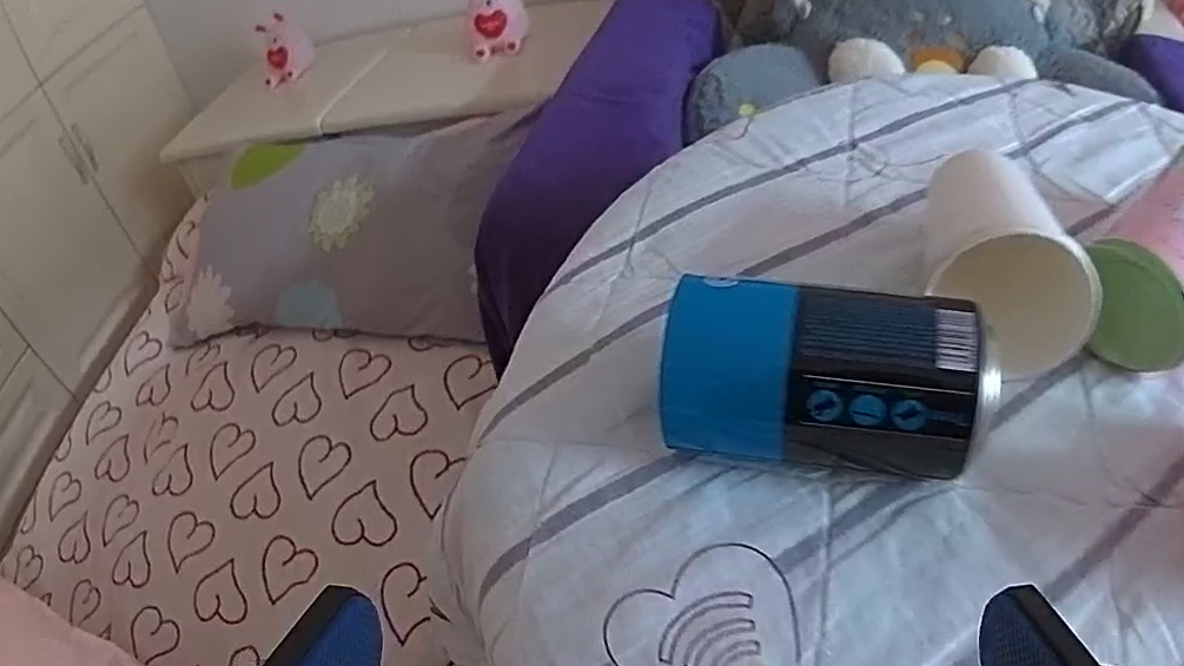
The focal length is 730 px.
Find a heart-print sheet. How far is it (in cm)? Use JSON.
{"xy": [230, 477], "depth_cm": 86.7}
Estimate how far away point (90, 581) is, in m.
0.78
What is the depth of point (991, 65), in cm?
80.2
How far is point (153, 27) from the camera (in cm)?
136.6
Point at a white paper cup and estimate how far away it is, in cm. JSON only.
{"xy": [1001, 254], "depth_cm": 25.3}
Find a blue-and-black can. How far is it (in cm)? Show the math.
Position in the image: (766, 370)
Edges: (662, 361), (997, 394)
Span in the image = √((997 − 662)² + (394 − 361)²) = 337 px
Physical span ≈ 11.4 cm
Depth = focal length × physical span / span in the image = 730 × 11.4 / 337 = 24.7 cm
